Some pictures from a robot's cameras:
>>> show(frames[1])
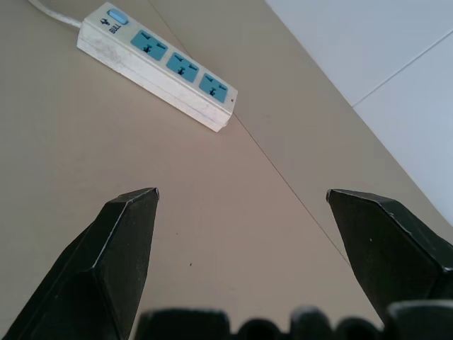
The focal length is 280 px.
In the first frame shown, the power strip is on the left.
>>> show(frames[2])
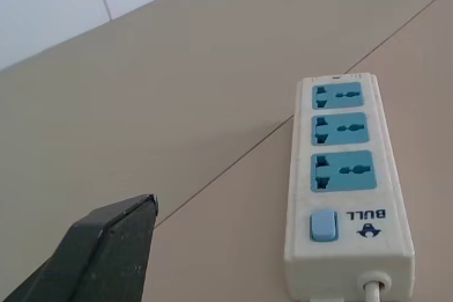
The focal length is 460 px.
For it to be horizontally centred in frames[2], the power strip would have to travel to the left.
